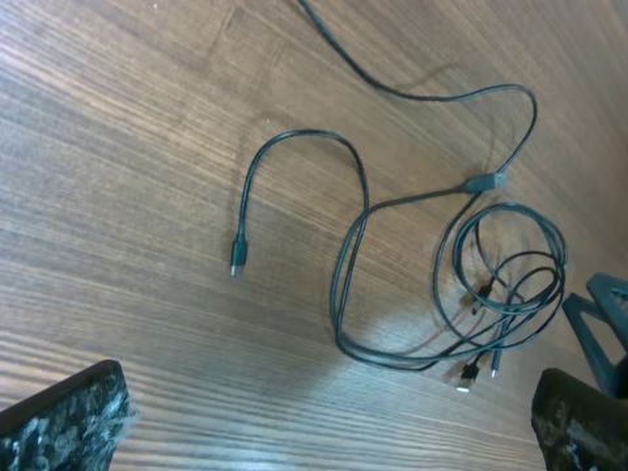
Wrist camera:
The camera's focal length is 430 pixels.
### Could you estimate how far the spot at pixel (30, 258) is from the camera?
~8.9 inches.

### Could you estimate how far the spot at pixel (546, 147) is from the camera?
~17.2 inches.

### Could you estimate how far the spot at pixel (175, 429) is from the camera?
~10.9 inches.

